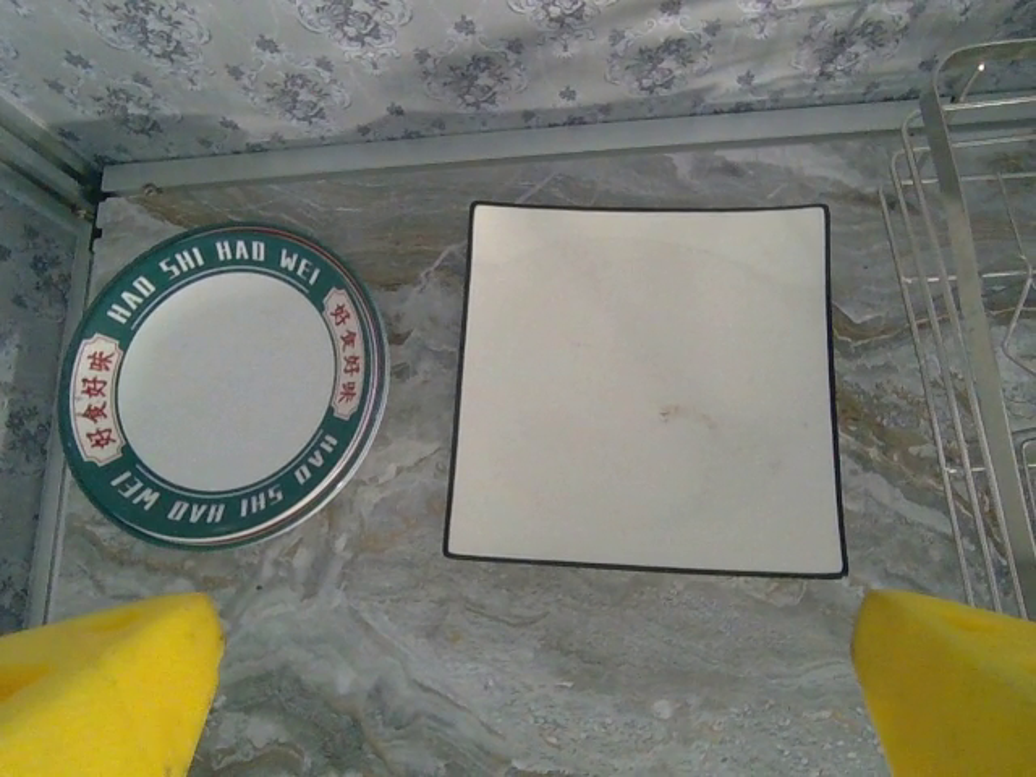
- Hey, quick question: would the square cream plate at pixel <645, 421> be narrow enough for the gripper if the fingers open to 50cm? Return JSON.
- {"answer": true}
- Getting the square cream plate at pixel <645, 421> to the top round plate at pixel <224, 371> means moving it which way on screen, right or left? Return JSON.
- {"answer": "left"}
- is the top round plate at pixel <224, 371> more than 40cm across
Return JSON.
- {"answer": false}
